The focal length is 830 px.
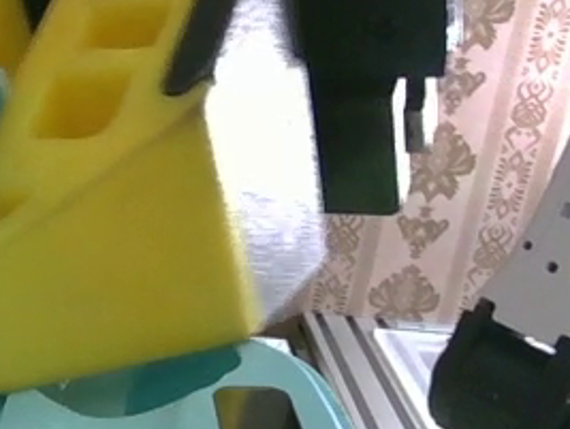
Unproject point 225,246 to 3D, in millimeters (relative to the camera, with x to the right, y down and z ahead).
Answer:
(-7, 3, 90)

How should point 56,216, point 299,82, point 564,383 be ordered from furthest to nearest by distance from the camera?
point 564,383 > point 299,82 > point 56,216

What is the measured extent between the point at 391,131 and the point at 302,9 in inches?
1.01

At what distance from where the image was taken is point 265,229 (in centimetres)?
10.1

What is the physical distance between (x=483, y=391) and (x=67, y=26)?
0.386 metres

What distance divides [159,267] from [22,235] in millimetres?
15

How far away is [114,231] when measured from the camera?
0.083 meters

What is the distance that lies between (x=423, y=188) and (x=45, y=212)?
705 millimetres

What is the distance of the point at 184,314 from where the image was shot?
0.091m

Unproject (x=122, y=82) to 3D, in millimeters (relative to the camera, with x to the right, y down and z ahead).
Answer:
(-18, -14, 89)

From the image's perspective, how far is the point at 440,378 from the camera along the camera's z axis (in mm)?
457

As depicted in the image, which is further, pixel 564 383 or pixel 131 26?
pixel 564 383

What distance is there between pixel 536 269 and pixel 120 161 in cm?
39.1

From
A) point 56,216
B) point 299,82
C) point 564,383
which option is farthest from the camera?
point 564,383

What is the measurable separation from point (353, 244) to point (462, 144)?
0.129m

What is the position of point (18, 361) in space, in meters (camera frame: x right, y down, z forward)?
(-0.027, 0.015, 0.082)

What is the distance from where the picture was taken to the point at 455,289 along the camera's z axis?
808 mm

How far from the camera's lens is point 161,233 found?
0.086m

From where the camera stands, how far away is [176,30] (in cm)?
9.1

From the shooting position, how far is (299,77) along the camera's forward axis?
11.4 centimetres

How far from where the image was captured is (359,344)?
744mm
